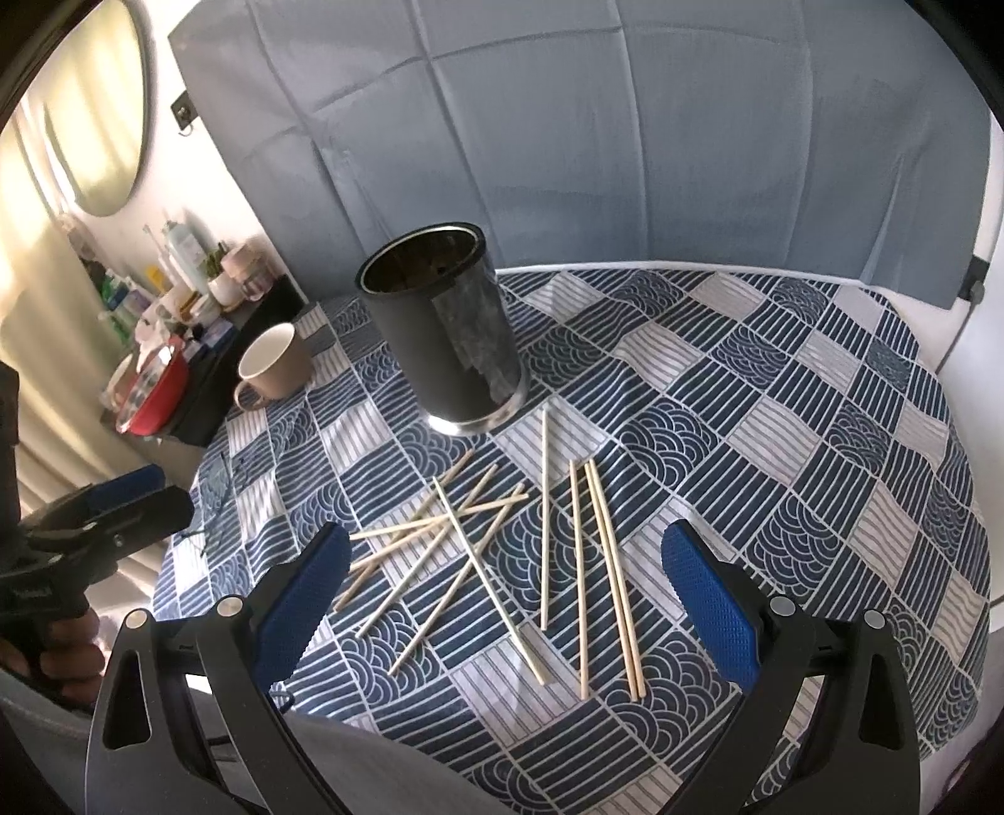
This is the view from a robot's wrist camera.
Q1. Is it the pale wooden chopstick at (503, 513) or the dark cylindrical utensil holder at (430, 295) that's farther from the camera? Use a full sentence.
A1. Between the pale wooden chopstick at (503, 513) and the dark cylindrical utensil holder at (430, 295), the greater distance from the camera belongs to the pale wooden chopstick.

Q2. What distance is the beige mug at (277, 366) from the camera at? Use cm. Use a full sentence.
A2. The distance between the lens and the beige mug at (277, 366) is 42.9 centimetres.

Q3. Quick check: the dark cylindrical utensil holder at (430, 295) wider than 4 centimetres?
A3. yes

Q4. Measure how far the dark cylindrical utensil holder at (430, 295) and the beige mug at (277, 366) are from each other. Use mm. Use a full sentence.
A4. The distance separating the dark cylindrical utensil holder at (430, 295) and the beige mug at (277, 366) is roughly 293 millimetres.

